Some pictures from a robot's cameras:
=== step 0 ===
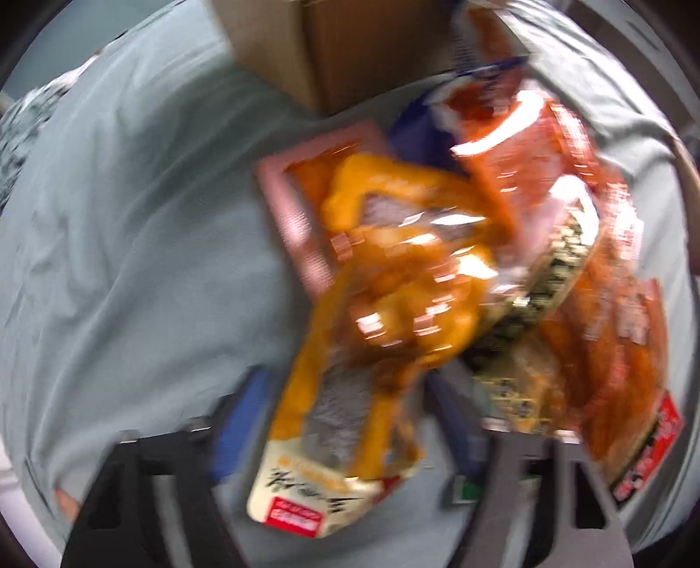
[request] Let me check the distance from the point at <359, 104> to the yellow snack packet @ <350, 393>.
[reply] ~0.172m
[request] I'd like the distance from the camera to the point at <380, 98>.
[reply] ~0.148m
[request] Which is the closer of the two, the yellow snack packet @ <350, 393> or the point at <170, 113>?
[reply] the yellow snack packet @ <350, 393>
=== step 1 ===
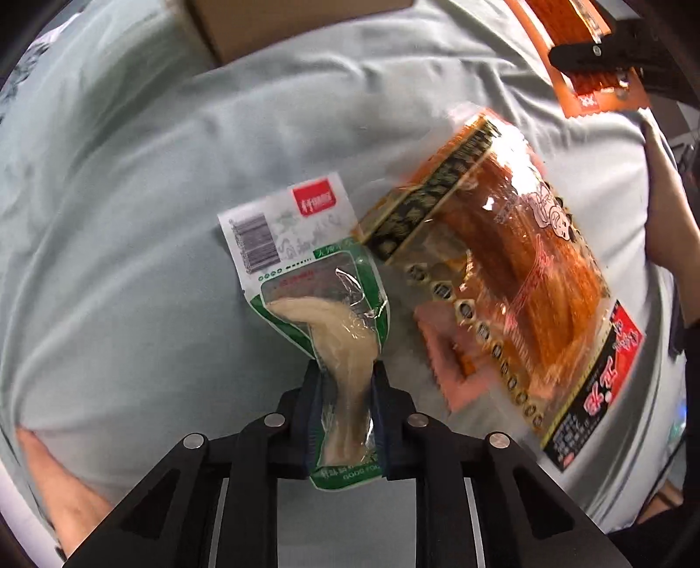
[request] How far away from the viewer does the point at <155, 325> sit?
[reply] ~0.107m
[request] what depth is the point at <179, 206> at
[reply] ~0.106m
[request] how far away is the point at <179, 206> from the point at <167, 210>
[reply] ~0.007m
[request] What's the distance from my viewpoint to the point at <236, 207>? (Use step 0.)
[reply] ~0.145m
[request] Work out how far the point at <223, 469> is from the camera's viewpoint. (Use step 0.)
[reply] ~0.061m
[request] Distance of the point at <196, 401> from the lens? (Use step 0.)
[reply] ~0.134m
